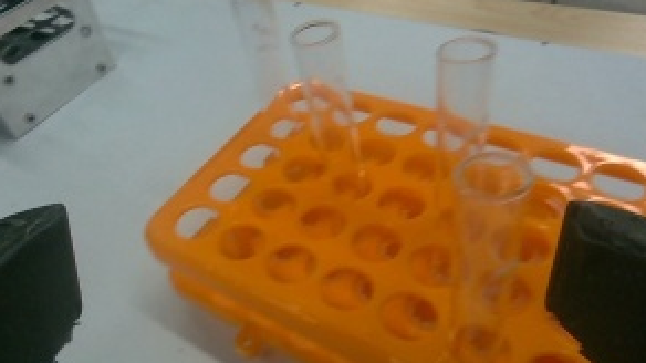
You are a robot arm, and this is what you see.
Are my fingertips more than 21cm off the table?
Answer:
No
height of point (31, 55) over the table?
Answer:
4.3cm
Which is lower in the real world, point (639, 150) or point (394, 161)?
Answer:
Point (639, 150)
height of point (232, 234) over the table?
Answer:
4.8cm
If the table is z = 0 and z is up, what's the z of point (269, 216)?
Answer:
4.8cm
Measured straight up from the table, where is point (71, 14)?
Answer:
5.1cm
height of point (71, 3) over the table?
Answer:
5.8cm
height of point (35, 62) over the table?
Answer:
3.8cm
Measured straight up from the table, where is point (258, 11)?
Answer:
10.7cm
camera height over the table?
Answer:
18.8cm
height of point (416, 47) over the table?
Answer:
0.0cm
